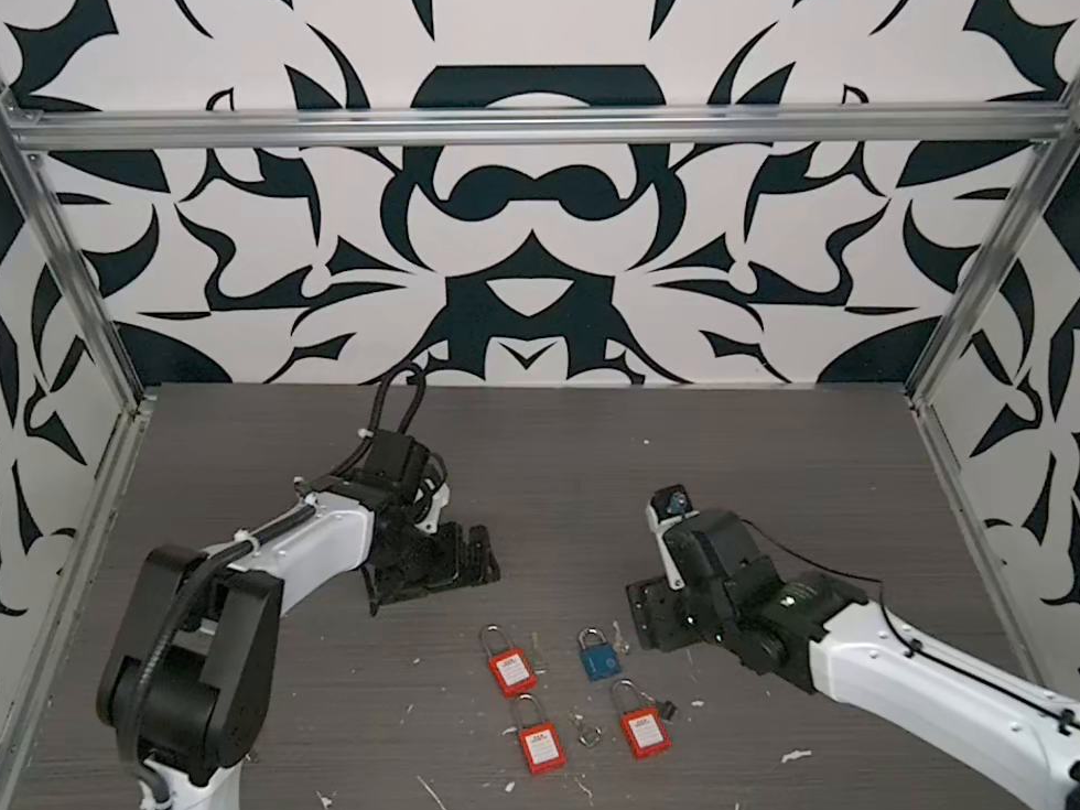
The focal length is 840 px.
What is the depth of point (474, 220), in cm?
108.2
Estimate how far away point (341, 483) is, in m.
0.753
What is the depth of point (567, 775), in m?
0.881
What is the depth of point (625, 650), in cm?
96.7
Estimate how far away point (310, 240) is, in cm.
110.4
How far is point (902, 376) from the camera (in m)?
1.290
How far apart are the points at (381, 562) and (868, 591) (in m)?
0.446
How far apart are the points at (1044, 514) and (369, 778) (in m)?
0.855
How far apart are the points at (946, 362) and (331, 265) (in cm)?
89.3
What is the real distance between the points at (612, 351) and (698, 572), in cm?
62.5
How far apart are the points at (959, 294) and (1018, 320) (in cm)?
9.8
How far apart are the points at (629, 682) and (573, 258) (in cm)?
56.1
